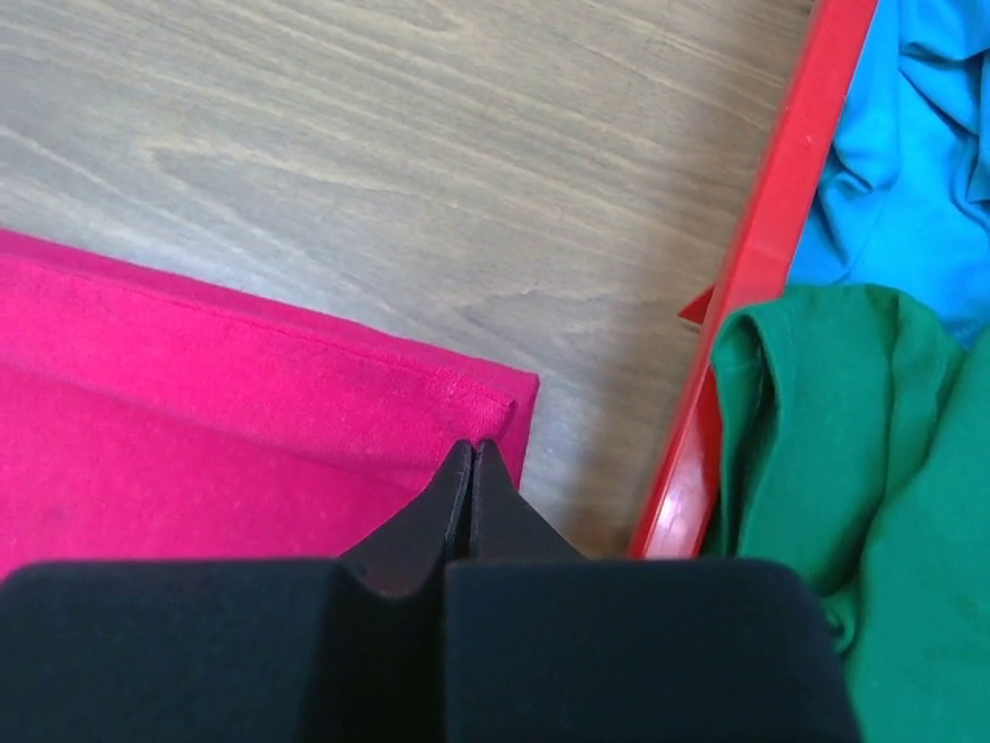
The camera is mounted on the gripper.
the green t-shirt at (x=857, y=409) distance to camera = 17.4 centimetres.
TCP to the crimson cloth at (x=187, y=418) along tool axis = 4.2 centimetres.
the green t-shirt lateral side relative to the gripper = Right.
end effector lateral offset to the crimson cloth = Left: 10.0 centimetres.
